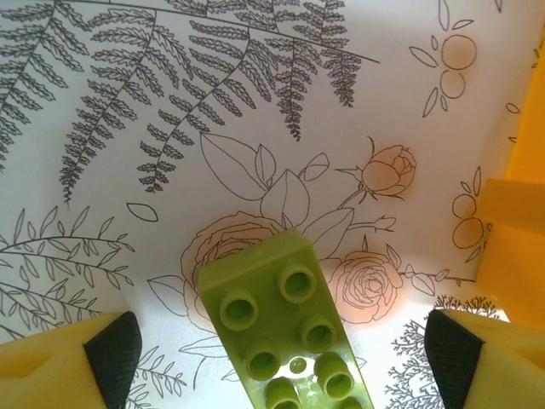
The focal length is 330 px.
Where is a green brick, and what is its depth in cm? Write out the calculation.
Position in the image: (284, 340)
Endpoints: (230, 357), (338, 316)
Size in pixels = sqrt((338 - 230)^2 + (357 - 316)^2) = 116 px
True size ≈ 3.1 cm
Depth = focal length * true size / size in pixels = 330 * 3.1 / 116 = 8.8 cm
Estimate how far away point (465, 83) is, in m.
0.11
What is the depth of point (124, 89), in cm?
9.0
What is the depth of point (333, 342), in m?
0.09
